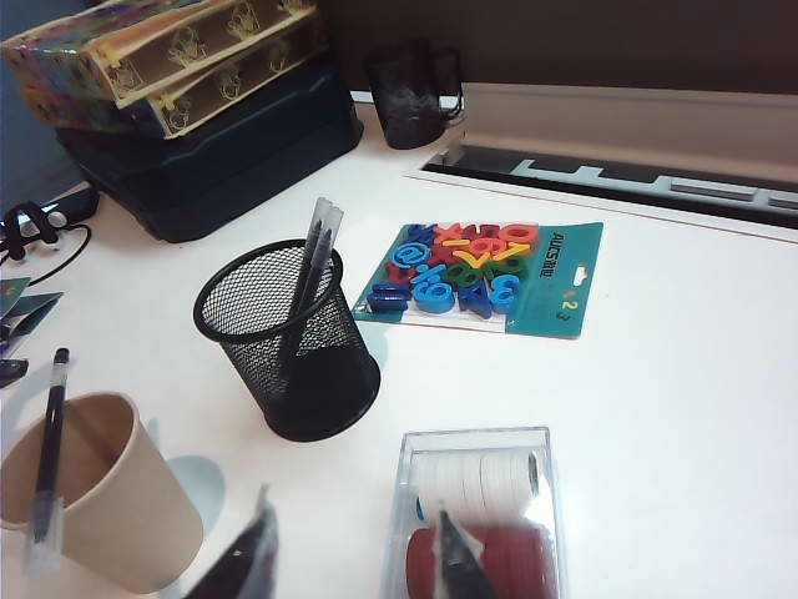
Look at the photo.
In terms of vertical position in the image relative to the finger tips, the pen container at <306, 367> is further up.
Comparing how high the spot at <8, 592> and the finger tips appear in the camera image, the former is lower.
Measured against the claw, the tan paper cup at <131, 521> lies left.
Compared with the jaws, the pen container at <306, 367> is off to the left.
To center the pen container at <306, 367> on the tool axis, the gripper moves 5 cm to the left and 13 cm down.
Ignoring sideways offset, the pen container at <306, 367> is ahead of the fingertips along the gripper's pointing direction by 20 cm.
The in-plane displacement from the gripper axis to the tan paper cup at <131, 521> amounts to 12 cm to the left and 15 cm down.
